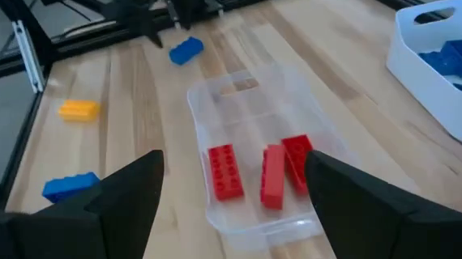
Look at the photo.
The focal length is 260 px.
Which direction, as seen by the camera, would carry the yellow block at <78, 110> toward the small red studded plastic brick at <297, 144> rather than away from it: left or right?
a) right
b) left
a
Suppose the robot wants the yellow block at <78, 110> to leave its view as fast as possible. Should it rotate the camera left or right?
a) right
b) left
a
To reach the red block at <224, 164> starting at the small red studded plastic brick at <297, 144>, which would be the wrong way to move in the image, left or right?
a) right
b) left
a
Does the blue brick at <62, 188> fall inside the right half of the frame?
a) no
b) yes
a
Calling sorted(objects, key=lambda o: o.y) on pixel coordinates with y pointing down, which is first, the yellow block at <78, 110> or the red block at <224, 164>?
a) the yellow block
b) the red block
a
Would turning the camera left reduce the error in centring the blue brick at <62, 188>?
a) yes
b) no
a
